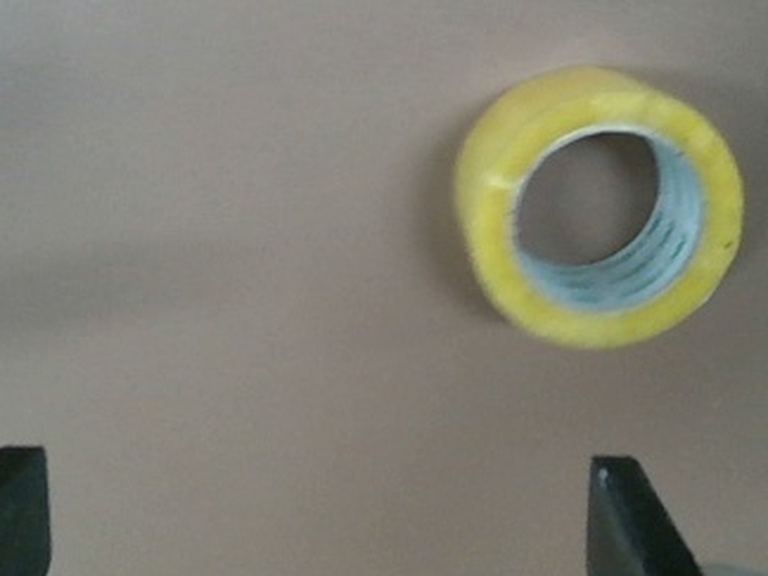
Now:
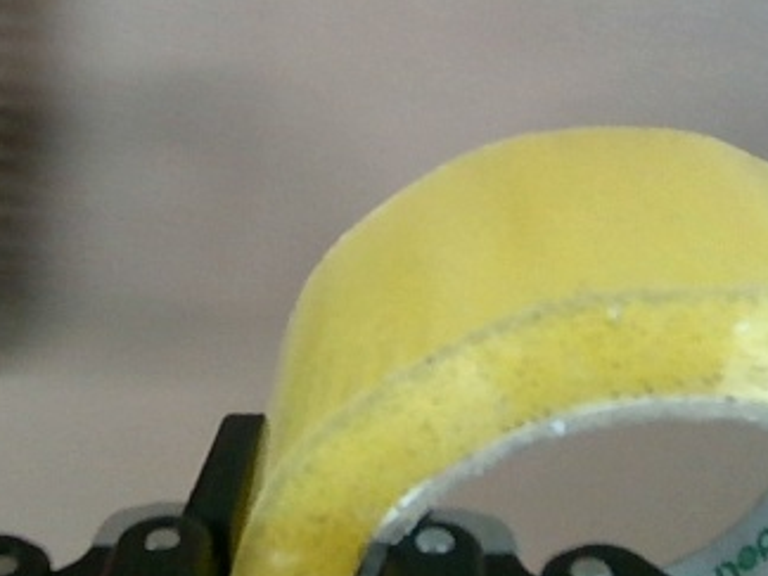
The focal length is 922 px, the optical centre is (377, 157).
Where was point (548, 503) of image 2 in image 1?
[403, 306]
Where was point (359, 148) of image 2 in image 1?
out of view
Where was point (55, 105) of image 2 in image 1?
out of view
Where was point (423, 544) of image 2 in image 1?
on the gripper
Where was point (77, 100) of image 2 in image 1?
out of view
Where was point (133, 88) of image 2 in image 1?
out of view
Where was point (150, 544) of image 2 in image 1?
on the gripper
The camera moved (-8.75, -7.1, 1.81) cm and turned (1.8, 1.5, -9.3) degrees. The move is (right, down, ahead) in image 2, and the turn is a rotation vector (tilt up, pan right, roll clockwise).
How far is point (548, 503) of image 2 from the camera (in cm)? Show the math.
Match in image 1: (403, 306)
Lens distortion: small
With the camera's turn undone = (403, 306) rotated by (-1.8, -1.5, 9.3) degrees = (352, 336)
Parallax in x = 352 − 548 = -196 px
Pixels from centre = 352 − 377 = -25 px
Depth = (focal length × move right − pixels from centre × move ahead) ÷ parallax = (922 × (-8.75) − (-25) × 1.81) ÷ (-196) = (-8067.5 − (-45.25)) ÷ (-196) = -8022.25 ÷ (-196) = 40.9 cm
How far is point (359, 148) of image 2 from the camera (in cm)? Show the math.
Match in image 1: out of view, so can't triangulate
Depth by eye ≈ 36.5 cm
